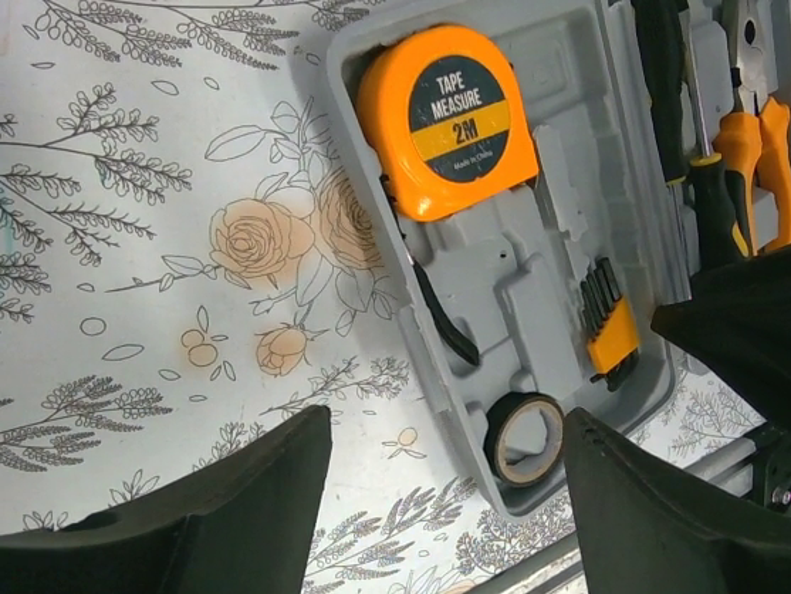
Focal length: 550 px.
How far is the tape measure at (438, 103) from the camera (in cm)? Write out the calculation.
Physical size: about 5.6 cm
Edge pixels: (411, 35), (478, 200)
Size in the image = sqrt((478 - 411)^2 + (200 - 35)^2) = 178 px
Depth = focal length * physical size / size in the image = 550 * 5.6 / 178 = 17.3 cm
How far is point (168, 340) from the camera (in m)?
0.177
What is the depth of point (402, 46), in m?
0.171
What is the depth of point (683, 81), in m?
0.250
